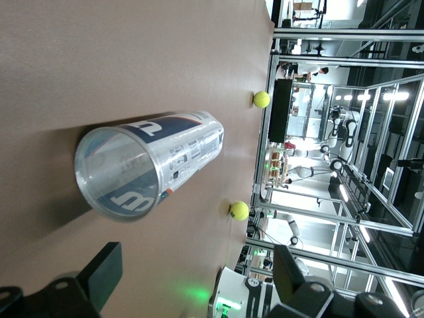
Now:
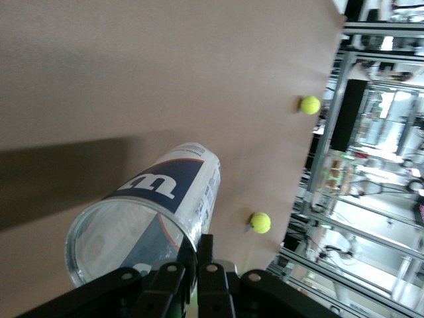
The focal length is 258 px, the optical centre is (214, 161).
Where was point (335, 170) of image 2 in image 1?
[275, 161]
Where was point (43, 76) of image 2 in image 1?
[119, 56]
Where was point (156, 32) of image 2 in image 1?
[181, 23]
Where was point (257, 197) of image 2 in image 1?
[233, 187]
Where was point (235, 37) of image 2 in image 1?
[221, 33]
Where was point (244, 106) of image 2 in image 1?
[226, 99]
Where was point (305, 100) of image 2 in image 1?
[258, 95]
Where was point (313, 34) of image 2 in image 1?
[258, 37]
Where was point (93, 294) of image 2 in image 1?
on the gripper
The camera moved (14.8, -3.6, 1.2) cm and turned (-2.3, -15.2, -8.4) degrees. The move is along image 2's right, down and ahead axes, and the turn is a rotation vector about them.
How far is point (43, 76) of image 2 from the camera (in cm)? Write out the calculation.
In image 1: (119, 56)
Lens distortion: small
Corrected for the turn = (119, 56) rotated by (2.3, 15.2, 8.4) degrees = (206, 42)
Disparity in x = 206 - 43 = 163 px
Pixels from centre = 206 - 214 = -8 px
Depth = (focal length * move right - pixels from centre * move ahead) / disparity = (258 * 14.8 - (-8) * 1.2) / 163 = (3818.4 - (-9.6)) / 163 = 3828 / 163 = 23.5 cm
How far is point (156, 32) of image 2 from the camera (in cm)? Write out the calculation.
In image 1: (181, 23)
Lens distortion: small
Corrected for the turn = (181, 23) rotated by (2.3, 15.2, 8.4) degrees = (272, 9)
Disparity in x = 272 - 156 = 116 px
Pixels from centre = 272 - 214 = 58 px
Depth = (focal length * move right - pixels from centre * move ahead) / disparity = (258 * 14.8 - 58 * 1.2) / 116 = (3818.4 - 69.6) / 116 = 3748.8 / 116 = 32.3 cm
